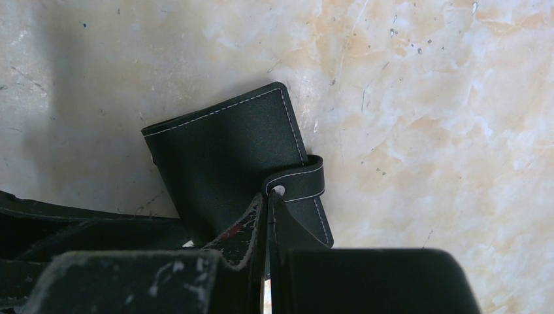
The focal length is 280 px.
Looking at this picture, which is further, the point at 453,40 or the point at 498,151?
the point at 498,151

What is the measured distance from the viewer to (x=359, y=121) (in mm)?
169

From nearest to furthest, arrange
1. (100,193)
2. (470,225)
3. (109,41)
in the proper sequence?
(109,41) < (100,193) < (470,225)

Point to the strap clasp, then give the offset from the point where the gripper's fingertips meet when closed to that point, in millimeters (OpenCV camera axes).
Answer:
[304,184], offset (19, -7, 7)

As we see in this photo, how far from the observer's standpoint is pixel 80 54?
0.434 ft

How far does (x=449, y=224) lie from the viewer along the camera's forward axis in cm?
20.8

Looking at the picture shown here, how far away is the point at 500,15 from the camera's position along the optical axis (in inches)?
6.52

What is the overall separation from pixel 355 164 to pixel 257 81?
80mm

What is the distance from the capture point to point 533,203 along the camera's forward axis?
8.53 inches

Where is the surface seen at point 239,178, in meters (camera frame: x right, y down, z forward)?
(-0.021, 0.011, 0.154)

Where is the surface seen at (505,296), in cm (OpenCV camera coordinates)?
(20.1, 12.0, 24.5)

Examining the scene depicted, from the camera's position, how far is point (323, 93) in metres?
0.160

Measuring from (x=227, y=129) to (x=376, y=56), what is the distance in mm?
94

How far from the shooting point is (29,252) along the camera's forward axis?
0.107m

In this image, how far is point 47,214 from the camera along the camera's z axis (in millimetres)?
112

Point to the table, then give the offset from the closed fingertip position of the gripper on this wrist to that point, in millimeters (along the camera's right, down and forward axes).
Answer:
[424, 131], offset (98, -38, 31)

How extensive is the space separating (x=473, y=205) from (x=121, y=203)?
0.779ft

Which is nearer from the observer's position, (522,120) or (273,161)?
(273,161)

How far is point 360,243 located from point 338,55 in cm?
12.6
